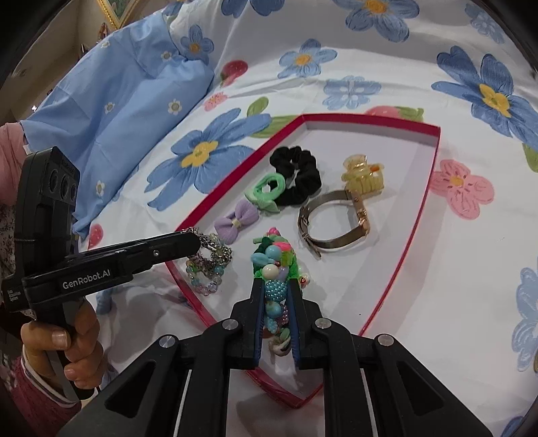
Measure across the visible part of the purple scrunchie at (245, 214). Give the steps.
Physical size ≈ 5.0 cm
Edges: (218, 236), (253, 204)
Size in pixels = √((253 − 218)² + (236 − 204)²) = 47 px
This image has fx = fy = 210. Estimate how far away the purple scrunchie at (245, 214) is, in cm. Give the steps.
Depth = focal length × physical size ÷ size in pixels = 210 × 5.0 ÷ 47 = 22.3 cm
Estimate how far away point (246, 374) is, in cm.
10.3
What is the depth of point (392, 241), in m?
0.143
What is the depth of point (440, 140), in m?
0.174
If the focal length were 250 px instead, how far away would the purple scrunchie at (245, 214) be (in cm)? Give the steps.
Depth = focal length × physical size ÷ size in pixels = 250 × 5.0 ÷ 47 = 26.6 cm
